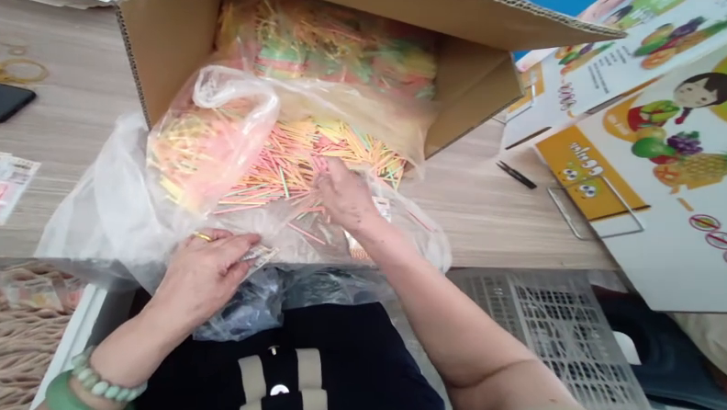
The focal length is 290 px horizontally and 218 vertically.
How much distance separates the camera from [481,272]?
1133 mm

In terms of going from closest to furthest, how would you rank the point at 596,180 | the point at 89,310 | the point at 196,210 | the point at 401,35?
the point at 196,210 < the point at 89,310 < the point at 401,35 < the point at 596,180

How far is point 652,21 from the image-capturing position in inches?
21.76

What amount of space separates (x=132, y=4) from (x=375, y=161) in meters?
0.398

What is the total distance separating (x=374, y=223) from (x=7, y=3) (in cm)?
76.7

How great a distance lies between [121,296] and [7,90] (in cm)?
41.0

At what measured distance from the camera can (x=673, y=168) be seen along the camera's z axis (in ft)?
1.910

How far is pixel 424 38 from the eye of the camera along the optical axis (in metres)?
0.467

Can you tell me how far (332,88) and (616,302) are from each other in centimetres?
161.0

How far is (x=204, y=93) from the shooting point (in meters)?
0.251

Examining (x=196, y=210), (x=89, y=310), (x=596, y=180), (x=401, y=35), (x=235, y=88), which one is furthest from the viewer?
(x=596, y=180)

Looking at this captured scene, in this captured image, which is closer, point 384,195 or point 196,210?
point 196,210

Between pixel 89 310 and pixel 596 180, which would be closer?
pixel 89 310

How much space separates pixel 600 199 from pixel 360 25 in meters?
0.674

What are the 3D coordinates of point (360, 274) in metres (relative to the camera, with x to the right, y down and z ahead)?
(-0.009, 0.140, 0.492)

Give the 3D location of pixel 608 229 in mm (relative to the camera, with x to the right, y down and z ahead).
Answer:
(488, 55, 689)

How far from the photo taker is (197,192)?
31.2 centimetres

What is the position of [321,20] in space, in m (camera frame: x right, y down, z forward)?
(-0.058, -0.359, 0.358)

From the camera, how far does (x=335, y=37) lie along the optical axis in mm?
381

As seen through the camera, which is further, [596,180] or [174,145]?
[596,180]

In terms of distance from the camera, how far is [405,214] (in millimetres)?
493

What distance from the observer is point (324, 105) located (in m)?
0.319

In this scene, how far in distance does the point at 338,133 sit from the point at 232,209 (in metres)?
0.228
